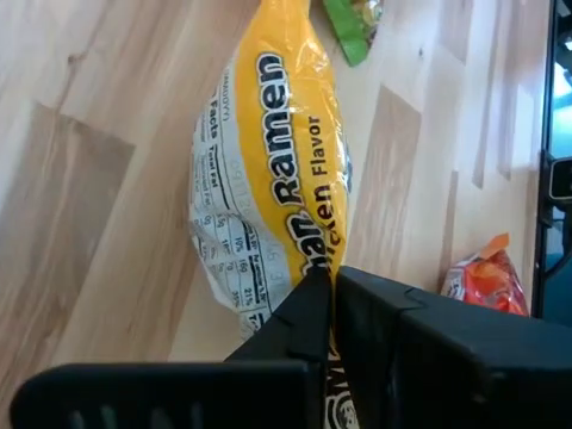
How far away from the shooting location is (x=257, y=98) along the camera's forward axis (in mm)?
104

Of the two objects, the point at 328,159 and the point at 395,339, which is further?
the point at 328,159

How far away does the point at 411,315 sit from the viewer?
0.205ft

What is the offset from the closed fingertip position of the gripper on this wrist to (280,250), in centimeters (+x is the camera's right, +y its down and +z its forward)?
(-1.4, -1.0, -0.2)

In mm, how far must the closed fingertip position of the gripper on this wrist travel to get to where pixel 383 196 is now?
160

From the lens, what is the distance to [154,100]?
0.178 m

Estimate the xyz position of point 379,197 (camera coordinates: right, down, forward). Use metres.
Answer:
(0.062, -0.011, 0.256)

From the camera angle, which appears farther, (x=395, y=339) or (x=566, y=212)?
(x=566, y=212)

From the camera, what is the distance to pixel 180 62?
0.617ft

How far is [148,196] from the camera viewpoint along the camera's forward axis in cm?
17.1

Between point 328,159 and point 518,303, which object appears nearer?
point 328,159

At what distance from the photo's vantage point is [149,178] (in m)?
0.172

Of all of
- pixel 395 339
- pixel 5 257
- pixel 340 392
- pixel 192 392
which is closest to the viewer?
pixel 192 392

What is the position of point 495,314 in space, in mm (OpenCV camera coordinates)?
(35, 17, 64)

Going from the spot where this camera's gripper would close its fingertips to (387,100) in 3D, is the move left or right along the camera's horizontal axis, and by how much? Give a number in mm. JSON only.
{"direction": "right", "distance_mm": 60}

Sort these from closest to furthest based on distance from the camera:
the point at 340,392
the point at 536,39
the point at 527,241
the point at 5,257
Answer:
the point at 340,392
the point at 5,257
the point at 527,241
the point at 536,39

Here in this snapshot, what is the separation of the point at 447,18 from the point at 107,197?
12.58 inches

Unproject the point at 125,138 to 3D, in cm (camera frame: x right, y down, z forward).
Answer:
(-6.9, -3.3, 16.9)

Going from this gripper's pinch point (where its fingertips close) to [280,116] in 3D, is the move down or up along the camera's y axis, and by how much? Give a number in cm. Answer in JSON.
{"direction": "up", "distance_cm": 4.6}

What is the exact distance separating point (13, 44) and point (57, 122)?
0.032 meters

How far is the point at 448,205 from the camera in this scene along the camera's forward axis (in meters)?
0.299

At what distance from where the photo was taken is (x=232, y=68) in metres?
0.108

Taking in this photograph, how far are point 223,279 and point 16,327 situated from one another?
0.081 metres

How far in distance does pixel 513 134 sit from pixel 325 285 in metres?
0.366

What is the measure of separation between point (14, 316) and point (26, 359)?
0.016 metres

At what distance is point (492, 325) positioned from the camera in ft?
0.188

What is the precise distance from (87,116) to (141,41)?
4.5cm
